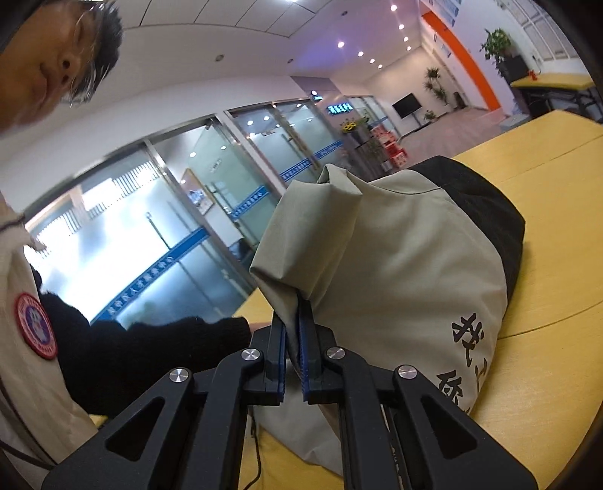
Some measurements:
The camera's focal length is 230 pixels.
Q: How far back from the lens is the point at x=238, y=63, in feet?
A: That's 8.3 feet.
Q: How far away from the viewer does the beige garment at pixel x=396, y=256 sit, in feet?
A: Roughly 0.5 feet.
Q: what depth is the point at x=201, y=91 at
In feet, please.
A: I'd estimate 7.5 feet.
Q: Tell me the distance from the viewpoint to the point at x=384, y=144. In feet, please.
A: The camera is 13.2 feet from the point at x=384, y=144.
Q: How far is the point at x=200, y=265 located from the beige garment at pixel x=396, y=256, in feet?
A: Estimated: 6.1 feet.
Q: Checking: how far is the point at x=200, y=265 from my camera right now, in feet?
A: Maybe 6.0 feet.
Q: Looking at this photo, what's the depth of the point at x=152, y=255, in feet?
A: Approximately 5.2 feet.
